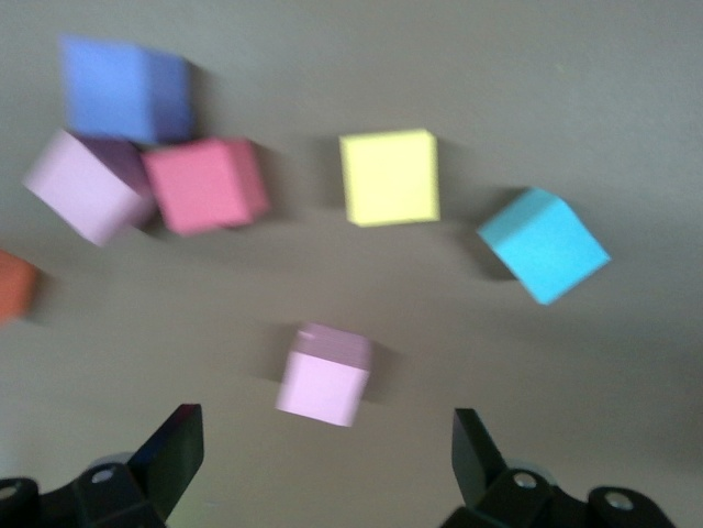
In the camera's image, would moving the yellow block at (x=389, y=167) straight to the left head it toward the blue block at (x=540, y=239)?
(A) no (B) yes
A

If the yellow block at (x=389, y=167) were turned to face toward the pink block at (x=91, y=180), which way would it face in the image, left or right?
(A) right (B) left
B

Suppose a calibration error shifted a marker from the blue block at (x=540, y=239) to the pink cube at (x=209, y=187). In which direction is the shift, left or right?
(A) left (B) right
A

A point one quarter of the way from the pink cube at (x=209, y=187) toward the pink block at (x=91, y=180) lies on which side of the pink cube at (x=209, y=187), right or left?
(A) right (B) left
B

